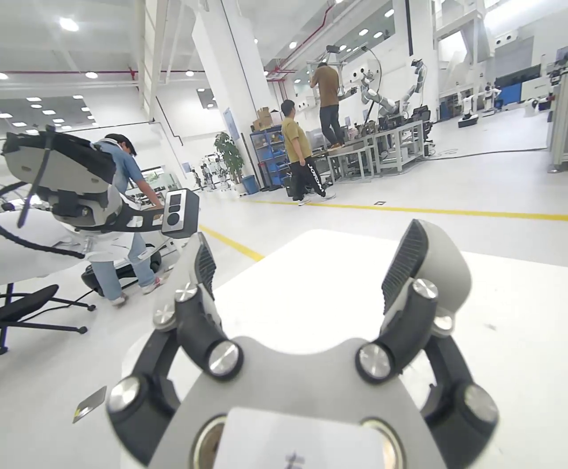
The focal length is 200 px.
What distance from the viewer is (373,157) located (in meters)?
3.875

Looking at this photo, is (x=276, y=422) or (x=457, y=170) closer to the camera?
(x=276, y=422)

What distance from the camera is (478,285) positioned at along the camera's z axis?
1.094 feet

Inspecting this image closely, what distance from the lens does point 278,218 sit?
3.164 metres

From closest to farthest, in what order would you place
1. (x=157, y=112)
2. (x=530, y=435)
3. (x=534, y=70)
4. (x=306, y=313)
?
1. (x=530, y=435)
2. (x=306, y=313)
3. (x=534, y=70)
4. (x=157, y=112)

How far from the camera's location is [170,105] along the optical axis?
6.331 metres

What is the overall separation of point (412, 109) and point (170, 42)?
6019 mm

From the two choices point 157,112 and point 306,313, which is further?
point 157,112

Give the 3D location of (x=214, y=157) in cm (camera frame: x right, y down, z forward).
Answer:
(-296.8, -213.3, 680.2)

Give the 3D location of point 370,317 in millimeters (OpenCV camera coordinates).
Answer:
(118, 165, 333)

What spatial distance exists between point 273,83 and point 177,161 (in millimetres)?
4325

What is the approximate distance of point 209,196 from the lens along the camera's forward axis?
673.1cm

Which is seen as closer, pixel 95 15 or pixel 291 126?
pixel 291 126

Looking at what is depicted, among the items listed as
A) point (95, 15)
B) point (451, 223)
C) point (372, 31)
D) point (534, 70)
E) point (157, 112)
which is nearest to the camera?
point (451, 223)

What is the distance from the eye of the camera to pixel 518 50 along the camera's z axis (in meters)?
4.619

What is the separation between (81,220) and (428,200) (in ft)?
8.737

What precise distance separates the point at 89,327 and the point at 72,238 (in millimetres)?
2436

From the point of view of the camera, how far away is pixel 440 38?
508.9 centimetres

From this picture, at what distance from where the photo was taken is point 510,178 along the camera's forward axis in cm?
220.5

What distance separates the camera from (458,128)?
17.888 ft

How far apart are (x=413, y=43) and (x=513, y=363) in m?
7.301

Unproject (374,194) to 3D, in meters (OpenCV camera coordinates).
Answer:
(1.106, -0.378, 2.986)

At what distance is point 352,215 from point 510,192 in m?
1.513
